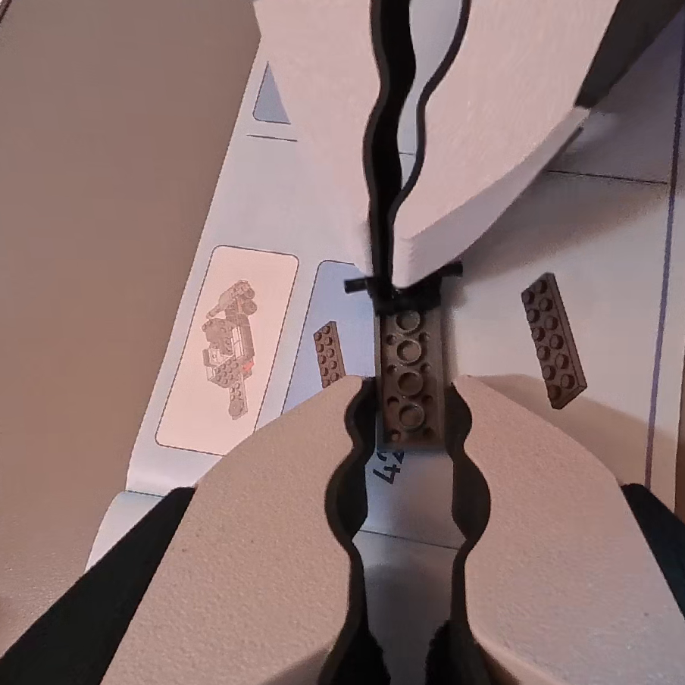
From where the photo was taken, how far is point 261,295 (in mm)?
164

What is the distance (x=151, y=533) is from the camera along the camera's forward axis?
0.087 metres

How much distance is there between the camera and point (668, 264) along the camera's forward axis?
0.148 metres

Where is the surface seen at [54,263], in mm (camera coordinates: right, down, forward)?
(-75, -19, 178)

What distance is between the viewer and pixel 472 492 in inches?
3.86

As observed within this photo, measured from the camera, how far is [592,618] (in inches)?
2.60

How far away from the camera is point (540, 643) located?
0.064 metres

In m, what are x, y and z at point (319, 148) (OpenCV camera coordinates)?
(-0.003, -0.036, 0.126)

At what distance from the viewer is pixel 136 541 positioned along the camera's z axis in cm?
8.5

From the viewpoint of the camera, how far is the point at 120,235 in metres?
0.178

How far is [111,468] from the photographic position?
15.2 centimetres
